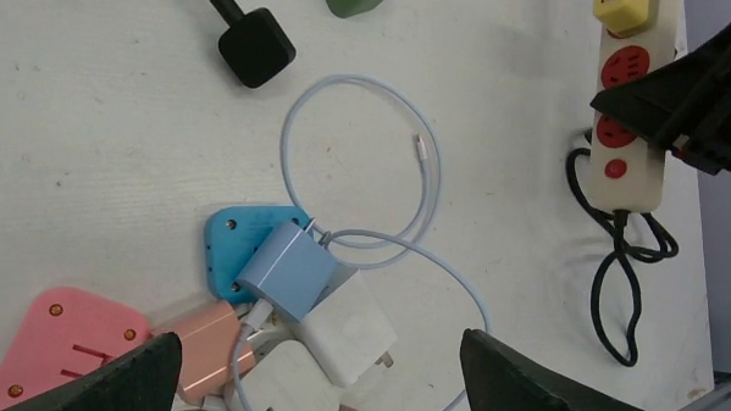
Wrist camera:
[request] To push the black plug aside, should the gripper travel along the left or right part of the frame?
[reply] Left
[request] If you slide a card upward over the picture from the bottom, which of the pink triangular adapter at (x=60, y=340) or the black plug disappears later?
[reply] The black plug
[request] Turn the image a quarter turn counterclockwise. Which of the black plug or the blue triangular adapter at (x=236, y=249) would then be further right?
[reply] The blue triangular adapter
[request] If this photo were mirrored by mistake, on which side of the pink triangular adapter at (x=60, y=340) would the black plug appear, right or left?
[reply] Left
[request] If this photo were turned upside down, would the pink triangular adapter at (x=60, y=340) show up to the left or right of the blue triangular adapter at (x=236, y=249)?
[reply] Right
